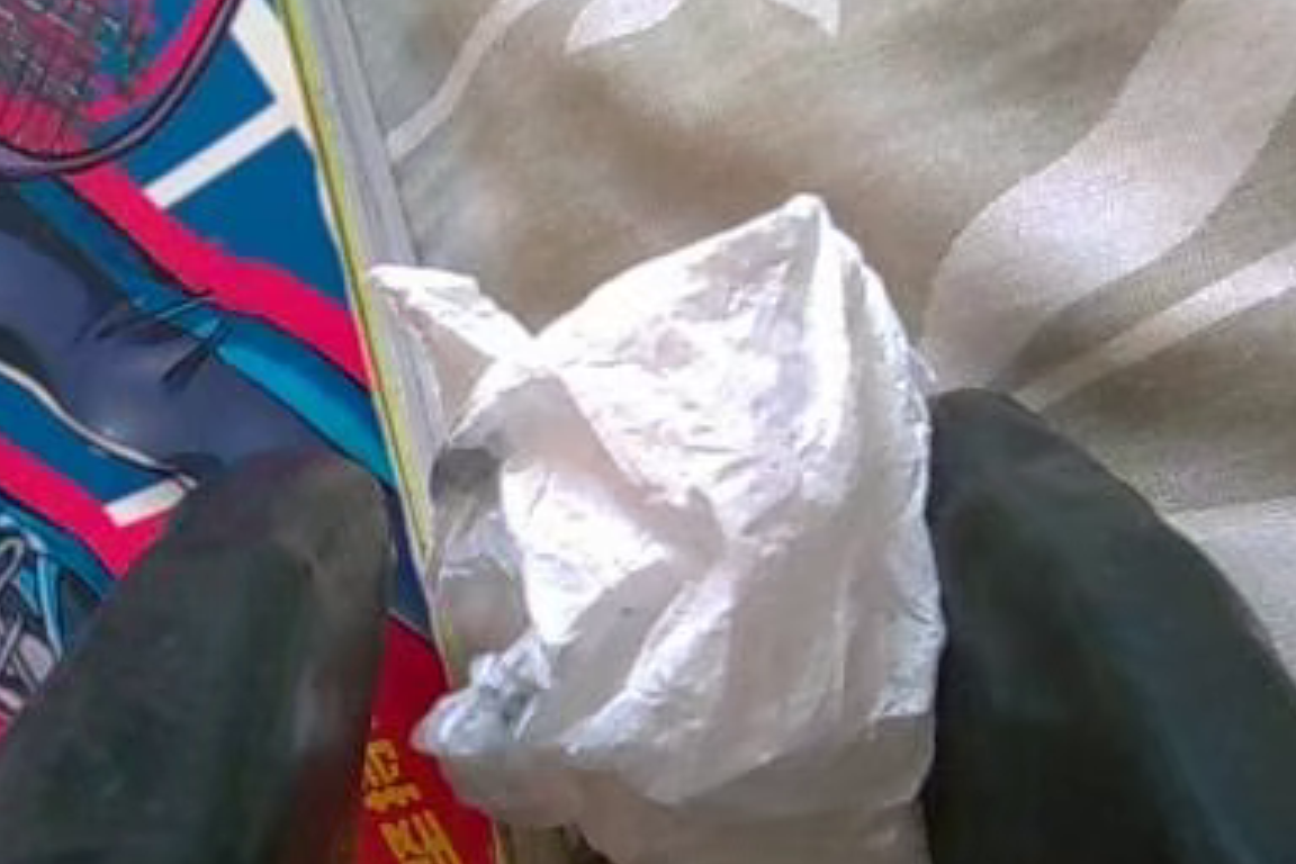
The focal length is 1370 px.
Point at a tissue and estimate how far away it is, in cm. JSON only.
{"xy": [686, 575], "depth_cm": 8.4}
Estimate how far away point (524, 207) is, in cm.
11.7
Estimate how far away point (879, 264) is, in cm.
10.3
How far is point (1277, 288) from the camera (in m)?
0.094
